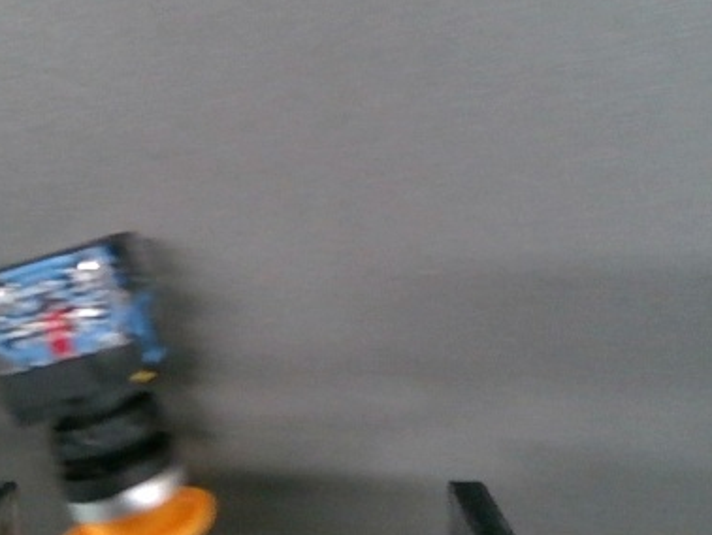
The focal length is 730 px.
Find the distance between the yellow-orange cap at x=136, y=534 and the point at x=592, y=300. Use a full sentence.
The vector from the yellow-orange cap at x=136, y=534 to the point at x=592, y=300 has a length of 130 millimetres.
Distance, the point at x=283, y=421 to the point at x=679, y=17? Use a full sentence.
The distance separating the point at x=283, y=421 and the point at x=679, y=17 is roughly 144 millimetres.
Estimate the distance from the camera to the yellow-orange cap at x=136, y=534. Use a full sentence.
Seen from the camera, the yellow-orange cap at x=136, y=534 lies at a depth of 172 millimetres.
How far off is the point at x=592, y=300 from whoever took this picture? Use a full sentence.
The distance from the camera to the point at x=592, y=300 comes out to 199 millimetres.
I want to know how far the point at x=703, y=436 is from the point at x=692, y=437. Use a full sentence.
Between the point at x=703, y=436 and the point at x=692, y=437, the distance is 3 millimetres.
